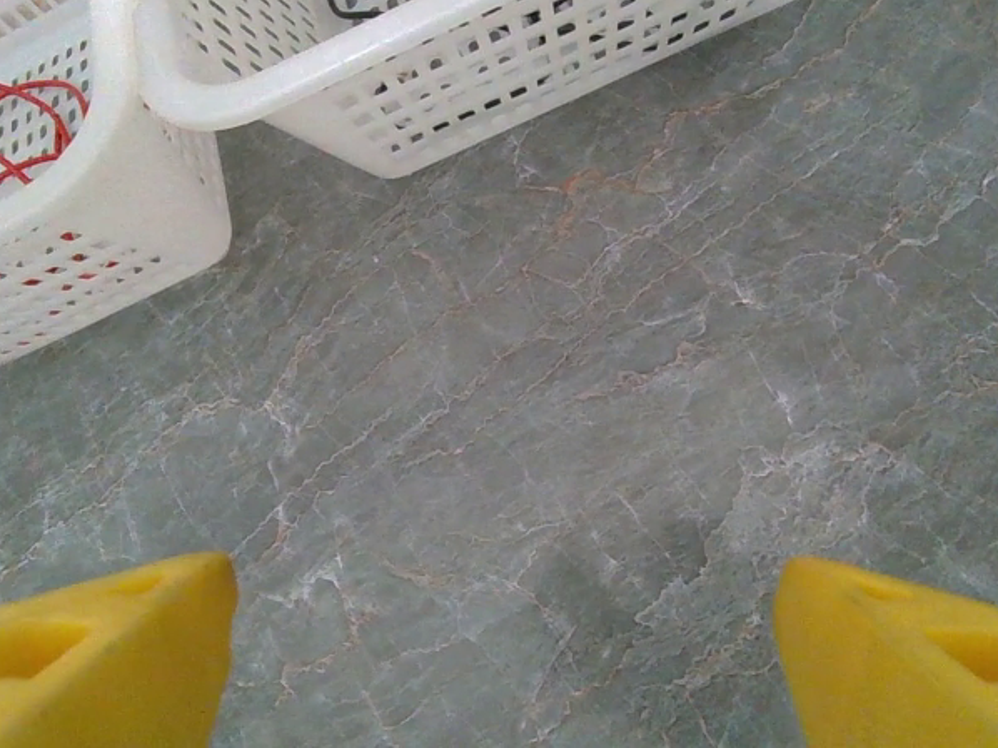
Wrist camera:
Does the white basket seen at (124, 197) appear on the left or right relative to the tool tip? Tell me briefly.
The white basket seen at (124, 197)? left.
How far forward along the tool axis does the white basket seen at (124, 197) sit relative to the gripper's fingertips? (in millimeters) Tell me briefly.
Roughly 143 mm.
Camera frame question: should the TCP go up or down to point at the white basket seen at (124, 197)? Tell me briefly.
That's a move up.
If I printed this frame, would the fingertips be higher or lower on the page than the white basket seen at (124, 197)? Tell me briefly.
The fingertips are lower in the frame.
